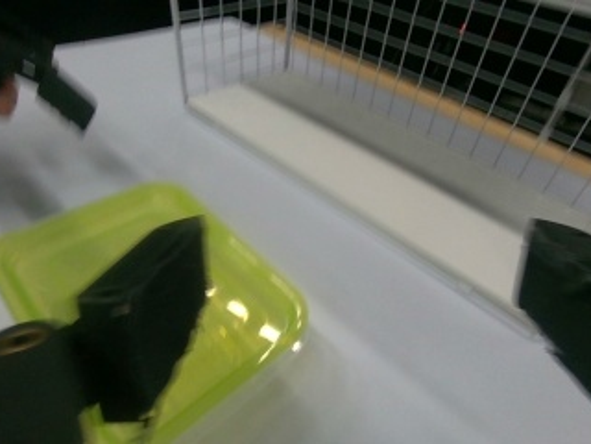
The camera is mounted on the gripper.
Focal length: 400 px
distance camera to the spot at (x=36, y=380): 0.06 meters
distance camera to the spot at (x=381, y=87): 0.52 meters
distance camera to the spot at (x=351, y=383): 0.23 meters
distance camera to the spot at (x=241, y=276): 0.27 meters
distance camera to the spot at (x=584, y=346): 0.07 meters
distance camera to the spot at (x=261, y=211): 0.33 meters
